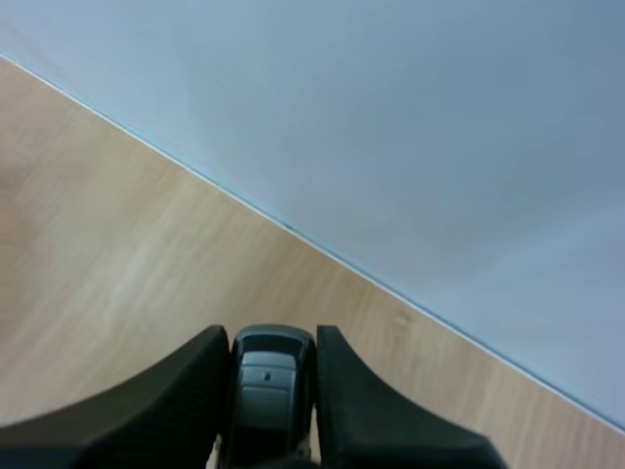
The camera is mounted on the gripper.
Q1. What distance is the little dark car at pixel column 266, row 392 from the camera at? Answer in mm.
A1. 99 millimetres

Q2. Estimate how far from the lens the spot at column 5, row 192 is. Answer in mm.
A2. 295 millimetres

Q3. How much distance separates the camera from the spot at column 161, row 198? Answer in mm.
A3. 306 millimetres

